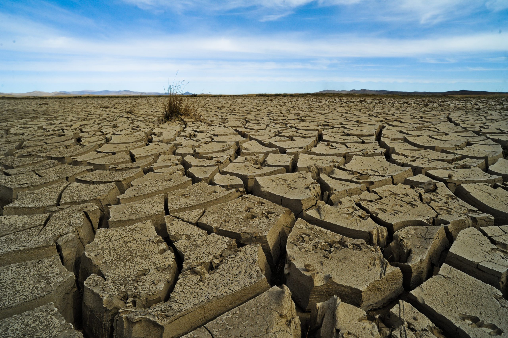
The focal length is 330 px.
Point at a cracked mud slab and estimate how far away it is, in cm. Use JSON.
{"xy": [337, 269], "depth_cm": 67.5}
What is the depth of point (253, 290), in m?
0.636
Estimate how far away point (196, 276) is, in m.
0.673
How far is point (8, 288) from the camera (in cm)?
65.3
